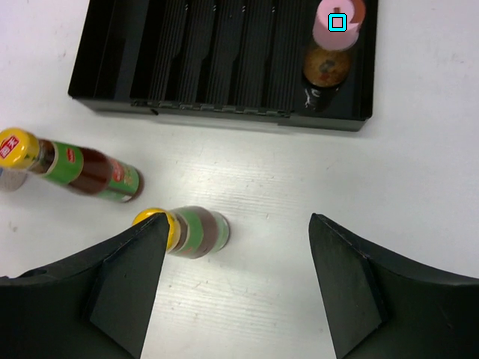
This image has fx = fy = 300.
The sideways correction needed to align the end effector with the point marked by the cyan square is 100 mm right.
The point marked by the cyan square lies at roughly 295 mm from the camera.
